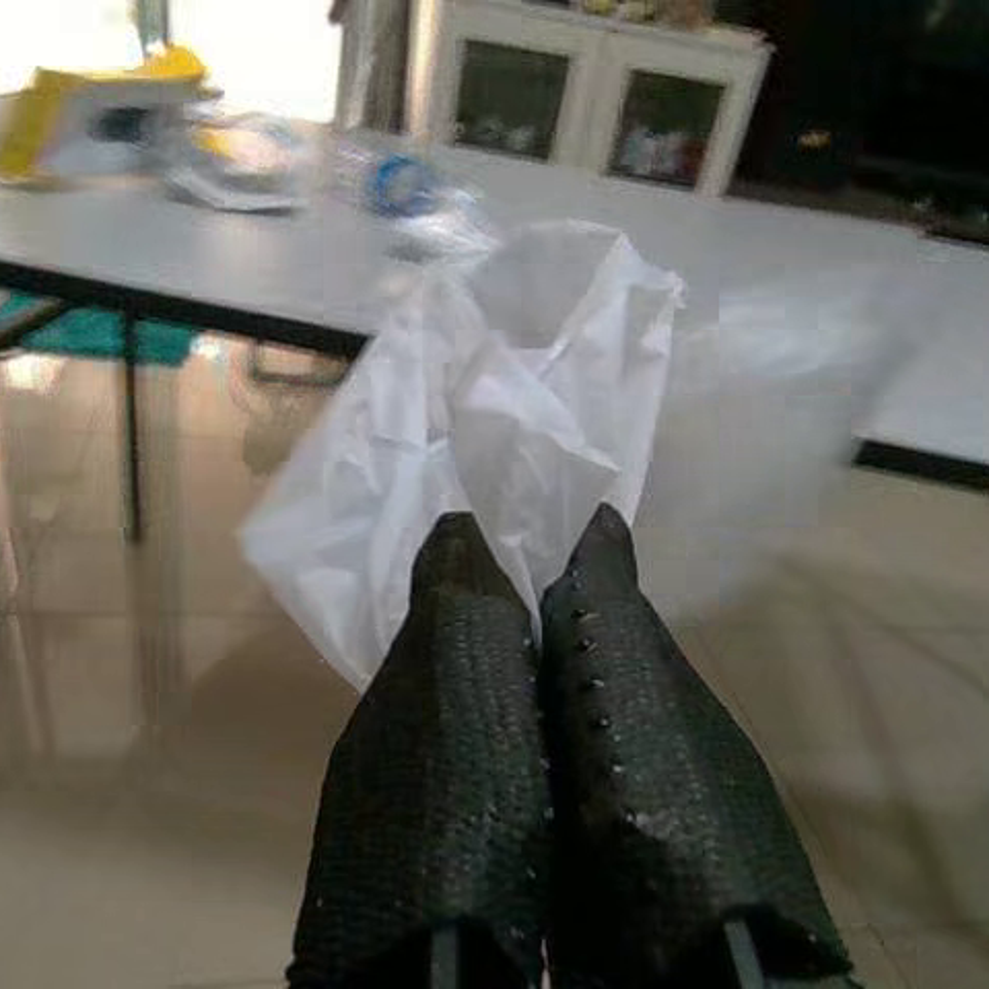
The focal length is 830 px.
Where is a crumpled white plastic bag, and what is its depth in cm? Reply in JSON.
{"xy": [497, 413], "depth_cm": 9.9}
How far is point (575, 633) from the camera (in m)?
0.069
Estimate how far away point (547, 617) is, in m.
0.073
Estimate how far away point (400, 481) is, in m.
0.117
